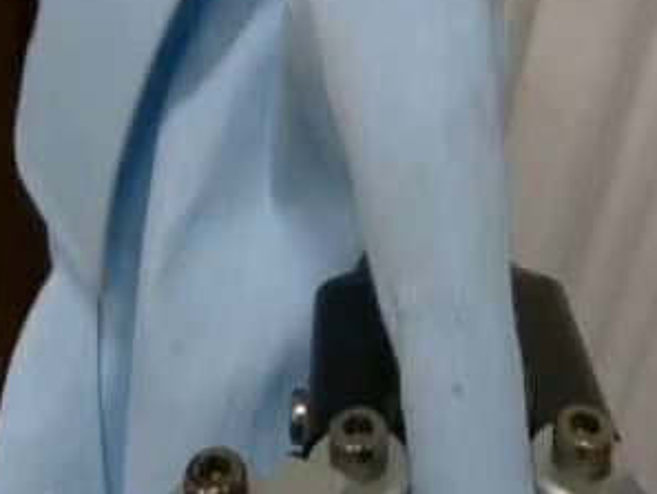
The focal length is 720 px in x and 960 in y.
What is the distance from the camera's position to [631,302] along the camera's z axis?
1.769 ft

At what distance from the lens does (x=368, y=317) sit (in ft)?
0.39

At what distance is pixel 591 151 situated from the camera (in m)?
0.56

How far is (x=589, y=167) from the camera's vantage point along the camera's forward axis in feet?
1.85

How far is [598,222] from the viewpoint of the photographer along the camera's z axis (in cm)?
56.1

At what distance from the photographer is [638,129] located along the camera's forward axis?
0.52 metres
